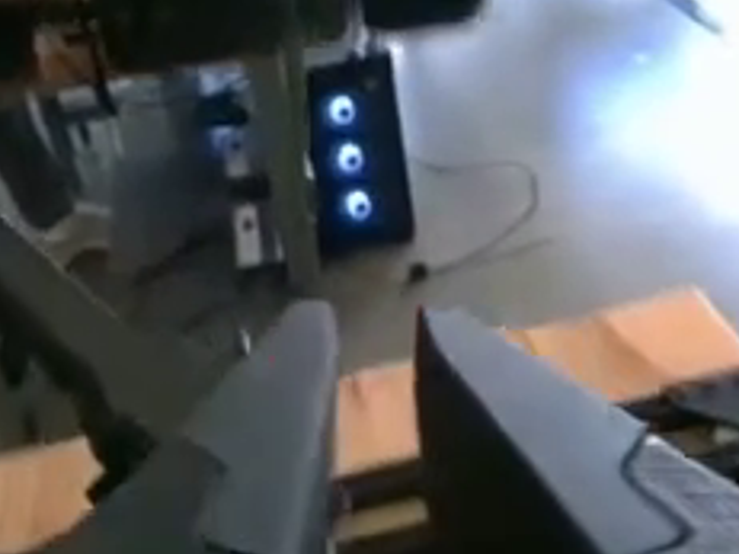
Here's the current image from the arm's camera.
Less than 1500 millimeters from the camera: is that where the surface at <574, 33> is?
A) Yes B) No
B
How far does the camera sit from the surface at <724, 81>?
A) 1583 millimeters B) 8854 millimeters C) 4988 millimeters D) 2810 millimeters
D
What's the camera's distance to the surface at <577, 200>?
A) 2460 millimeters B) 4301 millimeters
A
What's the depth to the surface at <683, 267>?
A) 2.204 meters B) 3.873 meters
A
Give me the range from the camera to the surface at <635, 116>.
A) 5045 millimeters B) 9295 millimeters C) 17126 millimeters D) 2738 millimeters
D
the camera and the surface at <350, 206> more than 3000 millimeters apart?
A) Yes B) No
B
